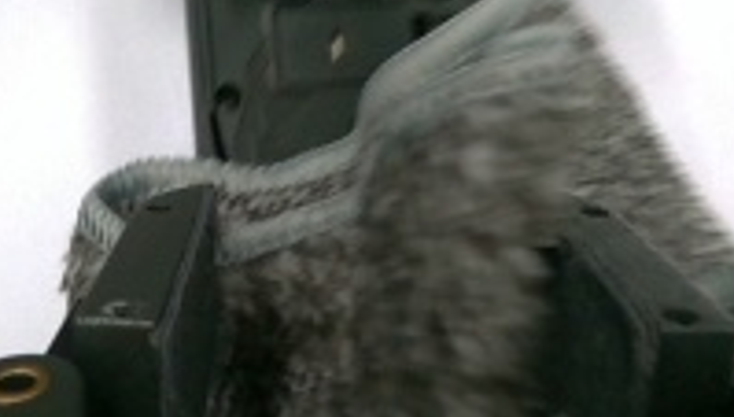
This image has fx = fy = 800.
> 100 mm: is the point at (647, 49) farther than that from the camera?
yes
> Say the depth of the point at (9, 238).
15.7 cm
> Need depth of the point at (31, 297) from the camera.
15.4 cm
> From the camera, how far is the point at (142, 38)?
17.8 cm
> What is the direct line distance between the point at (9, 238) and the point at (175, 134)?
4.0 cm
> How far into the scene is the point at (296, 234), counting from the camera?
9.5 cm
